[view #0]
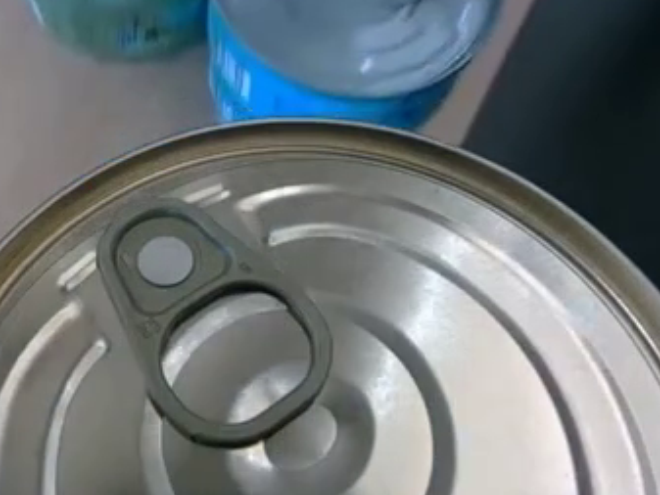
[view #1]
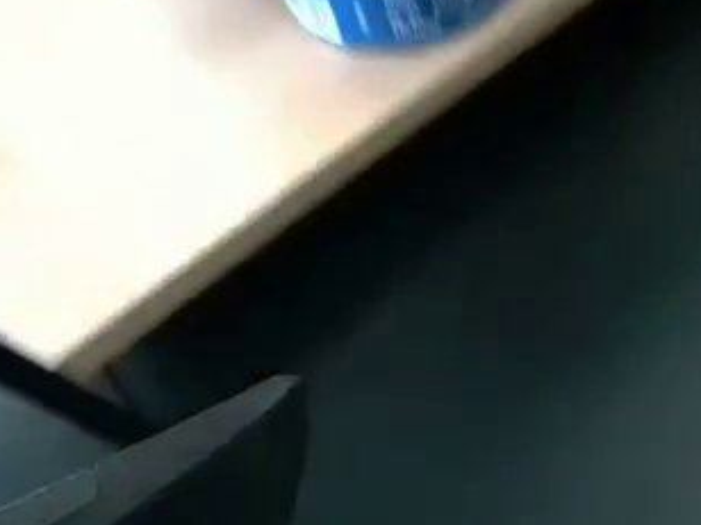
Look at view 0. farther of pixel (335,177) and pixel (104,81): pixel (104,81)
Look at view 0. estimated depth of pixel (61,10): 19.9 cm
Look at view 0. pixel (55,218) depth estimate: 8.0 cm
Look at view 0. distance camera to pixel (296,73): 17.4 cm
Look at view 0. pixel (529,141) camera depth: 30.2 cm
